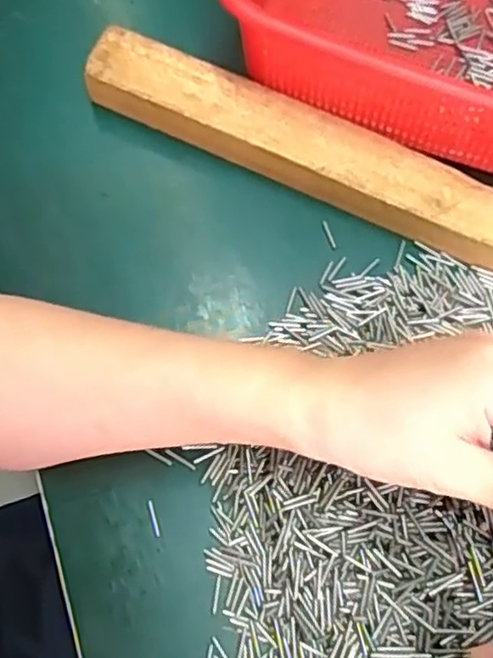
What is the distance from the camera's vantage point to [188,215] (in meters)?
0.400

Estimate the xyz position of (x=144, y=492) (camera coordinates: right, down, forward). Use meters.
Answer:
(-0.049, 0.082, 0.326)

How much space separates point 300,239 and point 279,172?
3.9cm

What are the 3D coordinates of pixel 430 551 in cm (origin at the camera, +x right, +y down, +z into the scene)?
(8.3, 10.0, 28.3)

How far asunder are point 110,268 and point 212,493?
0.146 metres

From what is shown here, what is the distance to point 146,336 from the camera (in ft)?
0.963

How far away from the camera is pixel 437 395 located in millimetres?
229

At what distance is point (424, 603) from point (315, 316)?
0.513 ft

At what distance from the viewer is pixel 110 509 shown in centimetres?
32.2

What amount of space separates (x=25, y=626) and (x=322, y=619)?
216 mm

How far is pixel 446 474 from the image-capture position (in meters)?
0.234

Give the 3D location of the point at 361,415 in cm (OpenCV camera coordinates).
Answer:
(4.3, 3.3, 23.9)

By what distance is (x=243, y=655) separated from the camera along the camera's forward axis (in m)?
0.291

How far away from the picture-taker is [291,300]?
0.368 meters

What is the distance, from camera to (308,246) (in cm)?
38.4

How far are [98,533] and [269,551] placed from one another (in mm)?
83

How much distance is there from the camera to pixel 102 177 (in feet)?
1.351
